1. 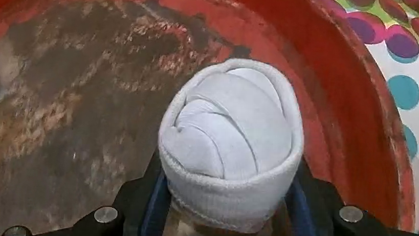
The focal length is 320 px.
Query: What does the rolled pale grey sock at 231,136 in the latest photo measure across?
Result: 44 millimetres.
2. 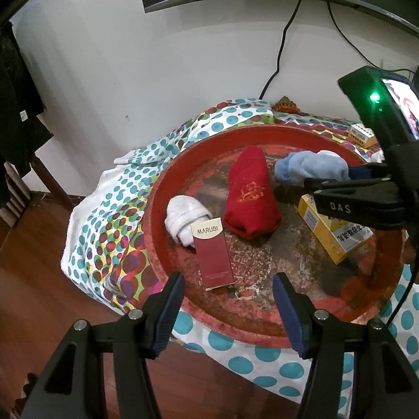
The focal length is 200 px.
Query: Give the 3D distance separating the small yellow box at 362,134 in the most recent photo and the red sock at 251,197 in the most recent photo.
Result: 313 millimetres.
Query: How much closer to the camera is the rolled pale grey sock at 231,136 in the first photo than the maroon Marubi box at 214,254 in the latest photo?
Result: 88 millimetres.
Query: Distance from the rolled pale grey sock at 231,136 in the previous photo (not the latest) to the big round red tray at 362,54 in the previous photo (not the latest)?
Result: 92 millimetres.
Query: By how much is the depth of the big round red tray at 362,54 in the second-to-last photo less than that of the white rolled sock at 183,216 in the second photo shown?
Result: 65 millimetres.
